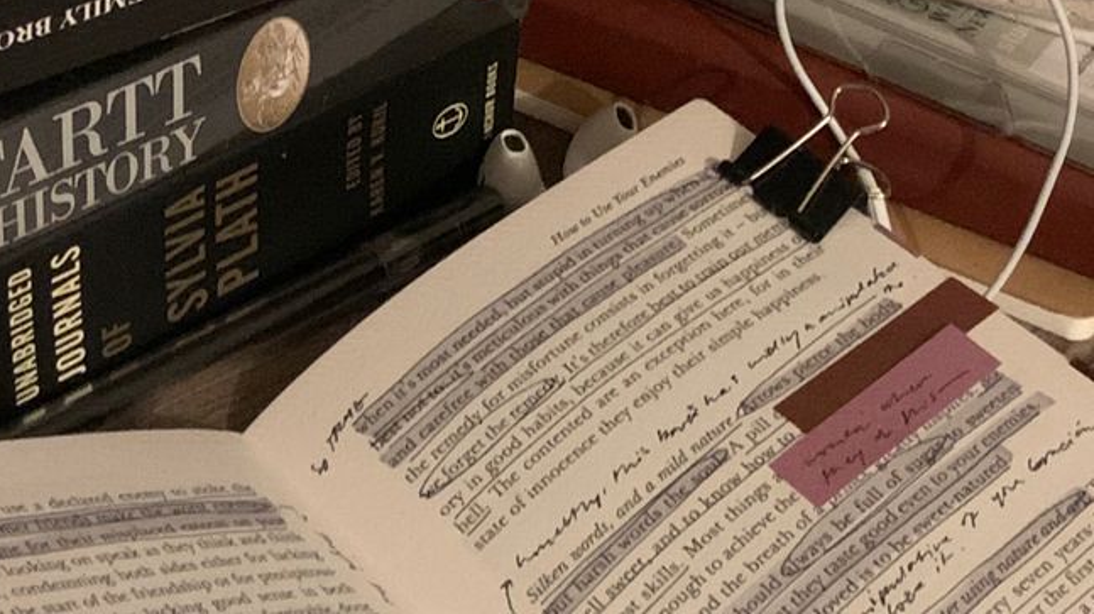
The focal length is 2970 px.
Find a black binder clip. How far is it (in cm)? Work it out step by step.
Position in the image: (807, 171)
Edges: (753, 193), (890, 119)
Apparent size = √((890 − 753)² + (193 − 119)²) = 156 px
True size ≈ 3.2 cm
Distance from the camera = focal length × true size ÷ apparent size = 2970 × 3.2 ÷ 156 = 60.9 cm
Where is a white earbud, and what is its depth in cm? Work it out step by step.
Position in the image: (599, 134)
Edges: (563, 166), (631, 107)
Apparent size = √((631 − 563)² + (166 − 107)²) = 90 px
True size ≈ 1.9 cm
Distance from the camera = focal length × true size ÷ apparent size = 2970 × 1.9 ÷ 90 = 62.7 cm
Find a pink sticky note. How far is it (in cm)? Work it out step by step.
Position in the image: (883, 415)
Edges: (790, 484), (978, 345)
Apparent size = √((978 − 790)² + (484 − 345)²) = 234 px
True size ≈ 4.5 cm
Distance from the camera = focal length × true size ÷ apparent size = 2970 × 4.5 ÷ 234 = 57.1 cm
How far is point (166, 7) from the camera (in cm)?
55.9
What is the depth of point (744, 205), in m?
0.61
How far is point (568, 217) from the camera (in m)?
0.61
